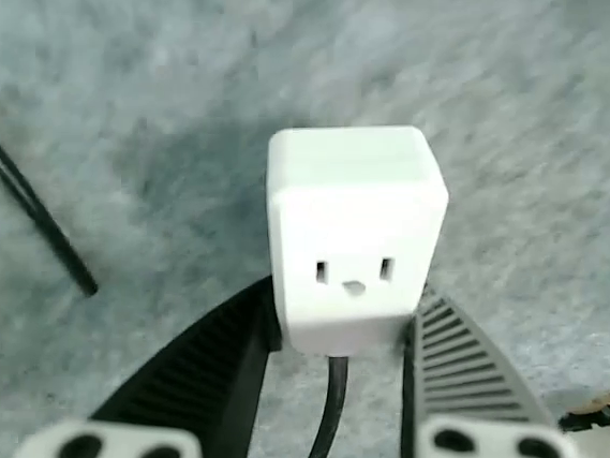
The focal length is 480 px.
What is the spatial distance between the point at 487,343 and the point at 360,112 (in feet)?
0.183

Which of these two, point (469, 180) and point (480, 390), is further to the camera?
point (469, 180)

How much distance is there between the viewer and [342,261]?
0.318 feet

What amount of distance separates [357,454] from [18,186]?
155 millimetres

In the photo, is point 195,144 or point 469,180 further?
point 469,180

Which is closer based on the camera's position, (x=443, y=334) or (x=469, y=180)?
(x=443, y=334)

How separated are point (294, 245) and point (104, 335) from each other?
0.220 ft

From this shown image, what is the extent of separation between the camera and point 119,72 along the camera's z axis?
92 mm

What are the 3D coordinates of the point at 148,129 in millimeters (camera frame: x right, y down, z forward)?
(-32, -20, 99)

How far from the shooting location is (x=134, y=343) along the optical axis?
13.3cm

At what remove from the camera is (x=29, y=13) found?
0.273ft

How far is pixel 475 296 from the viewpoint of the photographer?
0.508ft

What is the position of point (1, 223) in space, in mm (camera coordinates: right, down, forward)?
(-65, -1, 105)

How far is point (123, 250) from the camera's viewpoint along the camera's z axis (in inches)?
4.54

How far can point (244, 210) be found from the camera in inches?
4.56

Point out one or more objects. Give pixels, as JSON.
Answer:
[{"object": "white cubic plastic outlet socket", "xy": [353, 231]}]

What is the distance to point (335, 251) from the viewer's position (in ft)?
0.312

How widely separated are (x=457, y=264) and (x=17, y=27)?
121 mm
